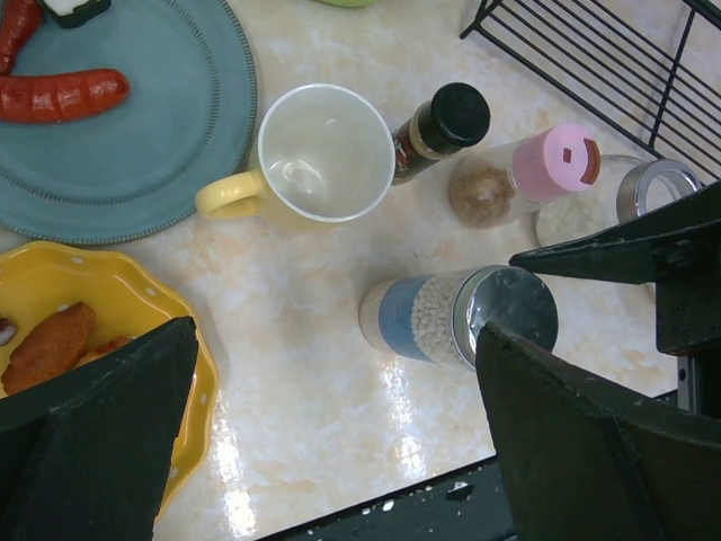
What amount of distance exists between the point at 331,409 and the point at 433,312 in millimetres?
143

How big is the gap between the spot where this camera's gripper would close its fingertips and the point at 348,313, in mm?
231

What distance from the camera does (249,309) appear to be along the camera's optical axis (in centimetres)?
35.3

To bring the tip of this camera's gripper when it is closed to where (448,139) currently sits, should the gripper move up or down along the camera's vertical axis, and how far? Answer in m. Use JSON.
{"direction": "up", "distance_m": 0.100}

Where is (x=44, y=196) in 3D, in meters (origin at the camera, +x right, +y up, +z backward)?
(-0.205, 0.048, -0.301)

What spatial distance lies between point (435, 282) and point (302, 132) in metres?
0.134

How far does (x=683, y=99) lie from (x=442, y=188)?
0.989ft

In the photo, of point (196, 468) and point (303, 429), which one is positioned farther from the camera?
point (303, 429)

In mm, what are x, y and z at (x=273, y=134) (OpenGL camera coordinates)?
(-53, 82, -291)

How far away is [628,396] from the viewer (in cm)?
9.1

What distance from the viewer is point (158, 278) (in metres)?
0.333

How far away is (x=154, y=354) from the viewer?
0.378 ft

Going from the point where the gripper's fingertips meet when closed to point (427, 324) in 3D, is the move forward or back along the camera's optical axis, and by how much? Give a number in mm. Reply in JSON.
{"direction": "forward", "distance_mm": 128}

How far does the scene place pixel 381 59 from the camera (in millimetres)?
406

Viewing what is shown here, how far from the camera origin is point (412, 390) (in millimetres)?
393

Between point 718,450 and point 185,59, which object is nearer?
point 718,450

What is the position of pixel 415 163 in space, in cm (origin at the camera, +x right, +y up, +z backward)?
(3.8, 7.6, -35.3)

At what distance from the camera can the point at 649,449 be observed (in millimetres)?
69

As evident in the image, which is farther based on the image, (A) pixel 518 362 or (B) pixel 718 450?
(A) pixel 518 362

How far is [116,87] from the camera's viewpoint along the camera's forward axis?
307 millimetres

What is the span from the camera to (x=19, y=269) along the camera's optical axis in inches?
11.45

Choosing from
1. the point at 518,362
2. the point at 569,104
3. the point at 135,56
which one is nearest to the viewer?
the point at 518,362

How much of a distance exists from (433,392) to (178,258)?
0.225 metres

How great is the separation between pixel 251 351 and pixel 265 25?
25.1cm

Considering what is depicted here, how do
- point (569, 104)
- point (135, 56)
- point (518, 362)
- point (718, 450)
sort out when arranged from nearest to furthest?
point (718, 450), point (518, 362), point (135, 56), point (569, 104)

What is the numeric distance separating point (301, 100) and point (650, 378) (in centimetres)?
41.8

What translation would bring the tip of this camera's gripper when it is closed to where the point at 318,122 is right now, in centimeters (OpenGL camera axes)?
(-1.8, 11.4, -16.2)
